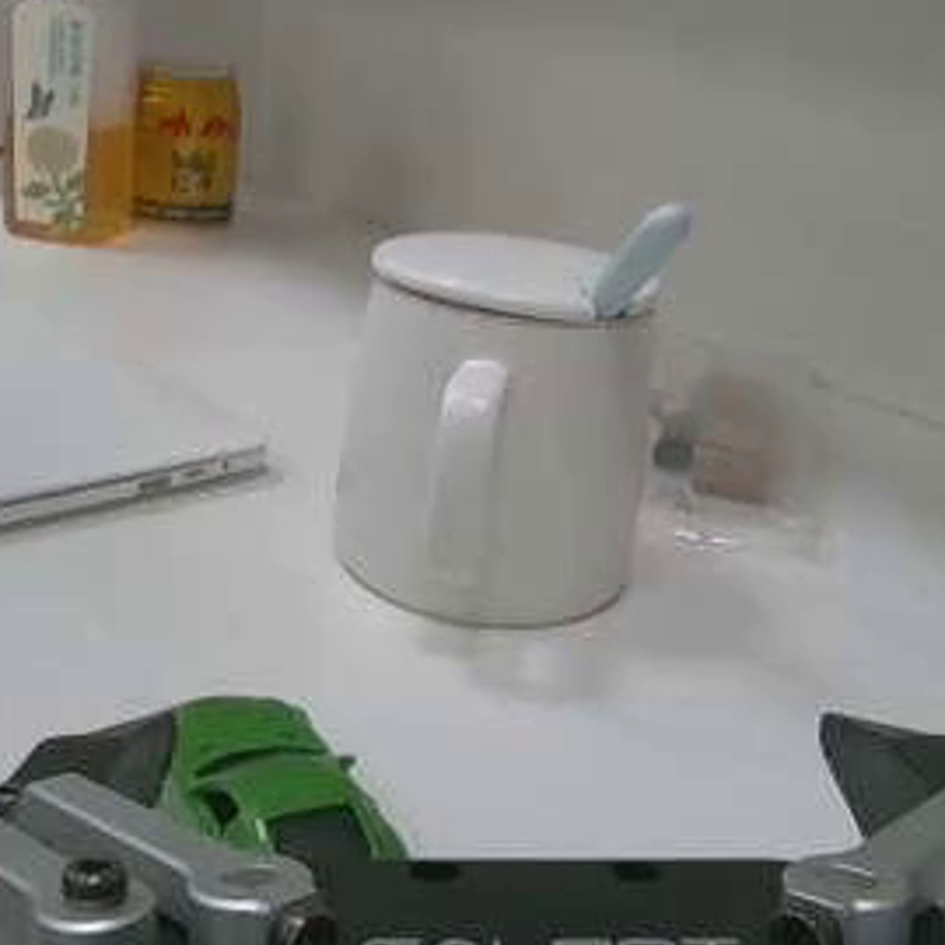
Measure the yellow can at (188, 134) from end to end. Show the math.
Physical size: about 8.5 cm
Edge pixels: (182, 220), (193, 66)
Apparent size = sqrt((193 - 182)^2 + (220 - 66)^2) = 154 px
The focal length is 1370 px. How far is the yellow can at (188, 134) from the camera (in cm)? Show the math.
Depth = focal length * physical size / apparent size = 1370 * 8.5 / 154 = 75.6 cm
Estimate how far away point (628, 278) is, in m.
0.359
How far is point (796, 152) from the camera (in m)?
0.645
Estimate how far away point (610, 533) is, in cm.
39.6
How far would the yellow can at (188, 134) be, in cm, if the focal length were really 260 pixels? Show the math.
Depth = focal length * physical size / apparent size = 260 * 8.5 / 154 = 14.4 cm
